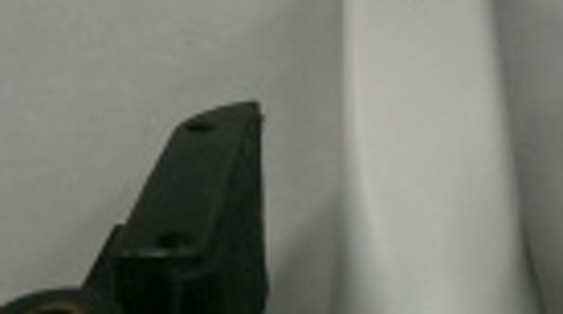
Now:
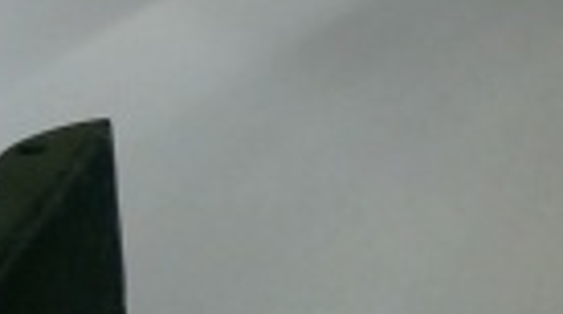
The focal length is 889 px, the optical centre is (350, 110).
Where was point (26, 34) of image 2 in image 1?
out of view
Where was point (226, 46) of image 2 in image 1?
out of view
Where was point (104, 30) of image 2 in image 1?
out of view
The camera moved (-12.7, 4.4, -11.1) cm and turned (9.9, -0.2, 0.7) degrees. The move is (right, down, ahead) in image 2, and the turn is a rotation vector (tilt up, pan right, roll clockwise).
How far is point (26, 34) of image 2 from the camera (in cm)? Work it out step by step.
In image 1: out of view, so can't triangulate
Depth ~ 25.4 cm
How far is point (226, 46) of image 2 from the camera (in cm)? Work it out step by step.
In image 1: out of view, so can't triangulate
Depth ~ 24.7 cm
